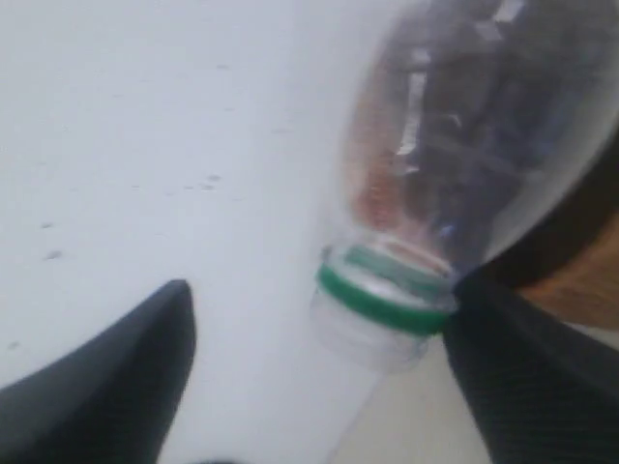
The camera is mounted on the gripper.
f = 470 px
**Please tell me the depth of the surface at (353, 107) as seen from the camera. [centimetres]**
It's roughly 43.3 cm from the lens.

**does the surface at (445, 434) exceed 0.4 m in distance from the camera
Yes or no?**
yes

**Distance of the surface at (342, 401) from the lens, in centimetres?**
61.0 cm from the camera.

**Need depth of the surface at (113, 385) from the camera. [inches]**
It's about 3.3 in away.

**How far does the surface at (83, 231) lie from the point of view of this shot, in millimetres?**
The depth is 389 mm.

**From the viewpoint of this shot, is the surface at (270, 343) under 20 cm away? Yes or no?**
no

